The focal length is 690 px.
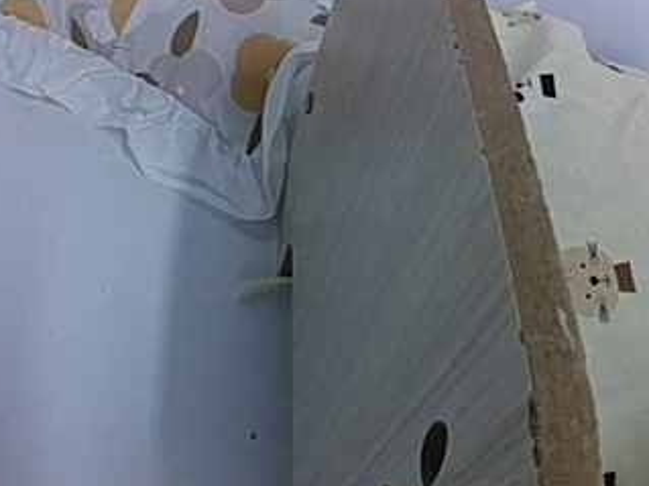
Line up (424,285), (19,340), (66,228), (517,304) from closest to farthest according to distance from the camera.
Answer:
(517,304) < (424,285) < (19,340) < (66,228)

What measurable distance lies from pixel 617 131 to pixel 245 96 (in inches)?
9.66

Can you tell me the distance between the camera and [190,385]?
372 millimetres

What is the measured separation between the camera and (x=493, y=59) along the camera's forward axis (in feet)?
0.519

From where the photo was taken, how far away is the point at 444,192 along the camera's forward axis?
0.515 feet

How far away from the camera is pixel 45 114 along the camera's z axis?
1.528 ft

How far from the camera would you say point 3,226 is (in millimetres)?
405

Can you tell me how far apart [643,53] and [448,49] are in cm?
65.4

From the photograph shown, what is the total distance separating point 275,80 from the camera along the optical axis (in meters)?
0.440

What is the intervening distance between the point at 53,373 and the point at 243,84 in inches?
8.49

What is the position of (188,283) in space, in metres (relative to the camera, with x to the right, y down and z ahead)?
(-0.082, 0.024, 0.411)

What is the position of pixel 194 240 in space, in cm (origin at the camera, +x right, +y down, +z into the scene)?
(-8.2, -0.1, 43.1)

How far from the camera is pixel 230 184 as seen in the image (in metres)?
0.448

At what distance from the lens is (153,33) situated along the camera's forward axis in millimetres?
449

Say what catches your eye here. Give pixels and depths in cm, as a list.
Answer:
- small leaf-print pillow (147, 25): 45.0 cm

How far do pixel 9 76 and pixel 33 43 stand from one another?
0.031 m

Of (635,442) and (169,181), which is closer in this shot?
(635,442)
